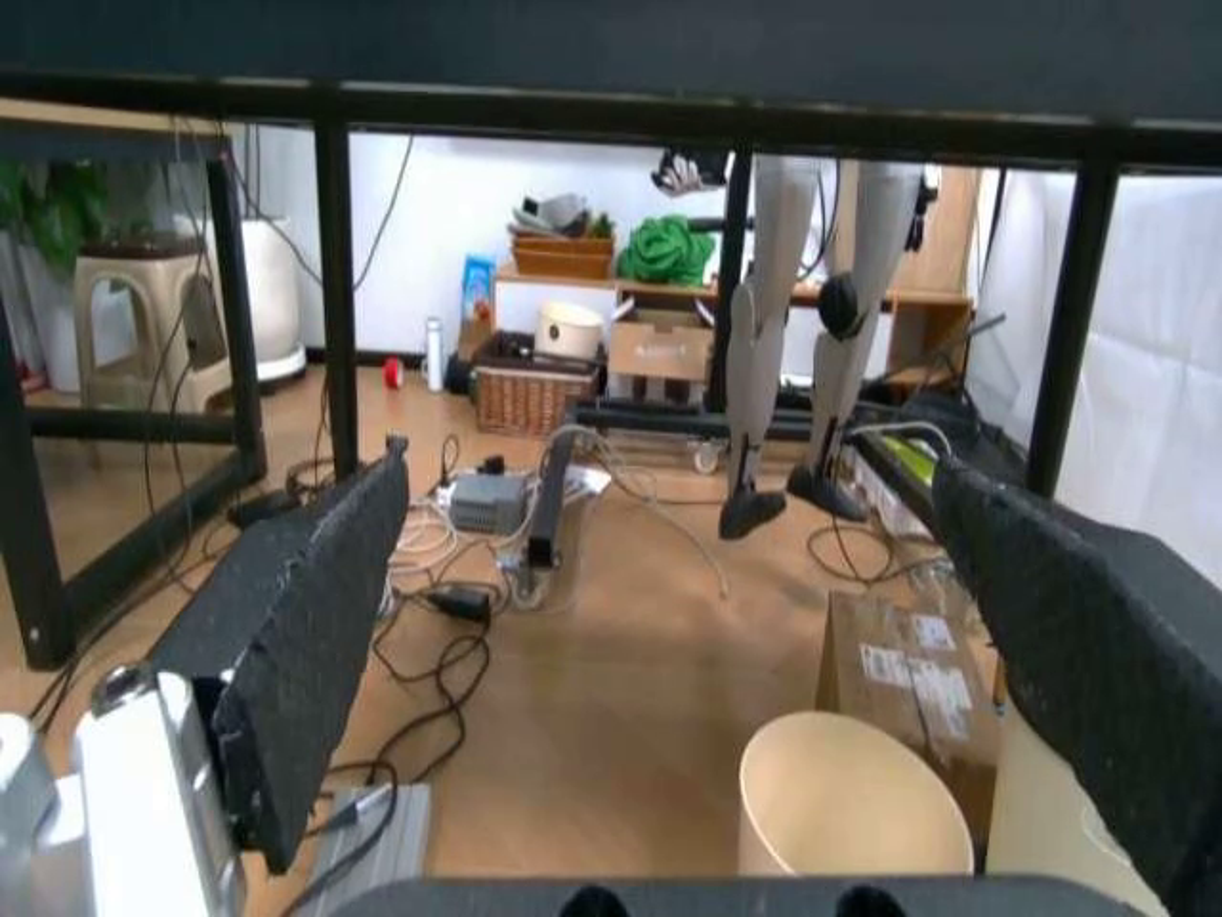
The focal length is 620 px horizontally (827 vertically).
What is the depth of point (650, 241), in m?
2.34
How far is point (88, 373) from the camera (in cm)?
195.9
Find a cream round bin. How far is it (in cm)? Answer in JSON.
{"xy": [837, 801], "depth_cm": 74.8}
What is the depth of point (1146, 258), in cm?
154.8
